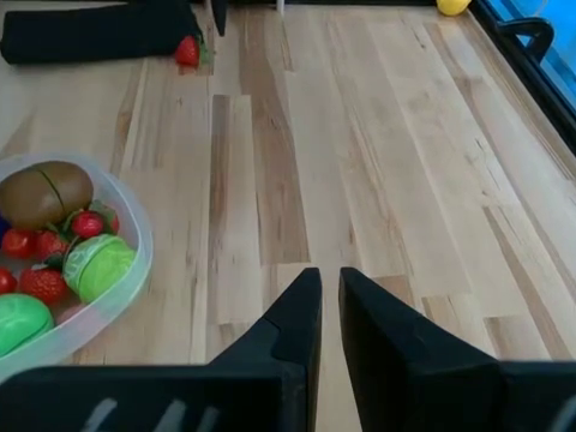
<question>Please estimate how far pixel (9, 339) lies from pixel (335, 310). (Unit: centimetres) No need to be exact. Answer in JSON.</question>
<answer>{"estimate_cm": 22}</answer>
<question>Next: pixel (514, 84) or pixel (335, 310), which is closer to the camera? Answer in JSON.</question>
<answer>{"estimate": "pixel (335, 310)"}</answer>
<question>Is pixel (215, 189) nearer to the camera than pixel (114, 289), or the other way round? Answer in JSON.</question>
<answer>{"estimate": "pixel (114, 289)"}</answer>
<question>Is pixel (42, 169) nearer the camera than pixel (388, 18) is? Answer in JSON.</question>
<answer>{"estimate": true}</answer>
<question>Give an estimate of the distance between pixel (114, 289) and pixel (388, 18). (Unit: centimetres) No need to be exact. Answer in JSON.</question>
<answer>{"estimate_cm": 56}</answer>
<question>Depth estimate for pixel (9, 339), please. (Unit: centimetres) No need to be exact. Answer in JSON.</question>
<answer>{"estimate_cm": 24}</answer>
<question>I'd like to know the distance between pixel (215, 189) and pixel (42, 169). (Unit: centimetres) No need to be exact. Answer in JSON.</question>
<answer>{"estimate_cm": 14}</answer>
